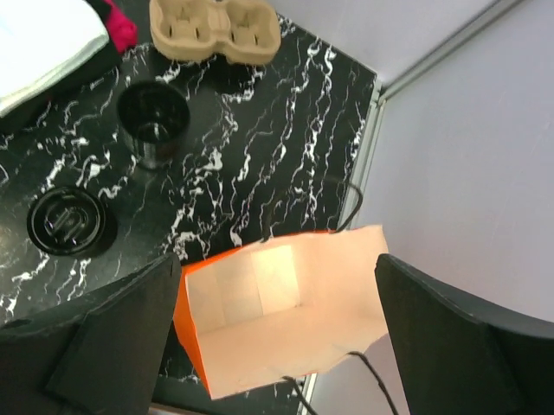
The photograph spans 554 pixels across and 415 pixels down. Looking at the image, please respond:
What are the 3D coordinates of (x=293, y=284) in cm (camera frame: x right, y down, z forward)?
(2.2, 12.9, 60.0)

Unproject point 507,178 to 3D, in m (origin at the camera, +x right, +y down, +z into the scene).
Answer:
(0.280, -0.040, 0.414)

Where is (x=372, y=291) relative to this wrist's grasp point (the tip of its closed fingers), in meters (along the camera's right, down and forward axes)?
(0.114, 0.079, 0.262)

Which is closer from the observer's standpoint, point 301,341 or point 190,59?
point 301,341

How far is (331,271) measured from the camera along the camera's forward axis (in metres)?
0.487

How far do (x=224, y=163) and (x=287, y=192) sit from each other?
4.98 inches

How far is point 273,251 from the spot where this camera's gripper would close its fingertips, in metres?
0.452

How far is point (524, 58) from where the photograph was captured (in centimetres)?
46.2

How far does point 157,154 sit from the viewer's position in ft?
1.484

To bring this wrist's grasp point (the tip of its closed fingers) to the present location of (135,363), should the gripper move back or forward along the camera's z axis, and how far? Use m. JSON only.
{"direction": "back", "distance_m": 0.047}

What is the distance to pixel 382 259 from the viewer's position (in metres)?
0.137

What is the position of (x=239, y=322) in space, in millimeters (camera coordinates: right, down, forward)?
(-67, 182, 555)

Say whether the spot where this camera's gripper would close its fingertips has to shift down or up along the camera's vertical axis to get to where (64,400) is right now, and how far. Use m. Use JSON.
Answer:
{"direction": "down", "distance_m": 0.020}

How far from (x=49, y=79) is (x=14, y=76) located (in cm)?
4.0

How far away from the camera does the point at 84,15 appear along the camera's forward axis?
0.480 metres

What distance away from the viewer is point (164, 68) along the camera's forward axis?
58.8 centimetres

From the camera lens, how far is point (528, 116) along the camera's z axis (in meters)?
0.421

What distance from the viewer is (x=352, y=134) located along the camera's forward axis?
0.709 metres

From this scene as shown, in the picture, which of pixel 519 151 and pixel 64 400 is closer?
pixel 64 400

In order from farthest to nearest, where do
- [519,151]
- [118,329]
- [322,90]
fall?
1. [322,90]
2. [519,151]
3. [118,329]

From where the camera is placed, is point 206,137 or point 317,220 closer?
point 206,137

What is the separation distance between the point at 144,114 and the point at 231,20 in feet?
0.879

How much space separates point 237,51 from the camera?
0.575 metres

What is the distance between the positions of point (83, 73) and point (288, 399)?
0.622 metres

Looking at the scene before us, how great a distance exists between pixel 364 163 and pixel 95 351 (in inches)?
26.76

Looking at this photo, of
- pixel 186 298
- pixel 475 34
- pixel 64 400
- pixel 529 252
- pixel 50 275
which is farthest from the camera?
pixel 475 34

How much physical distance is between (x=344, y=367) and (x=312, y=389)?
0.287ft
